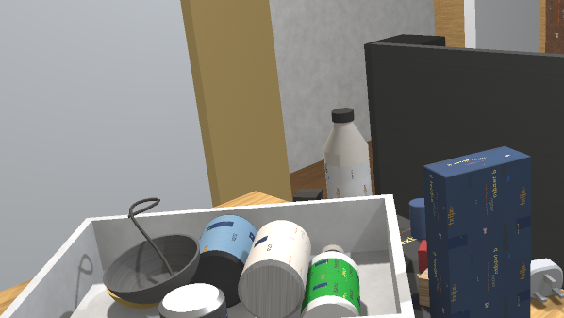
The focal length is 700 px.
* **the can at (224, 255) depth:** 30.7 in.
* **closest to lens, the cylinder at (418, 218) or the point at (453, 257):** The point at (453, 257).
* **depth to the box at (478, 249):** 25.2 in.
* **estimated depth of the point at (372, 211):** 34.8 in.
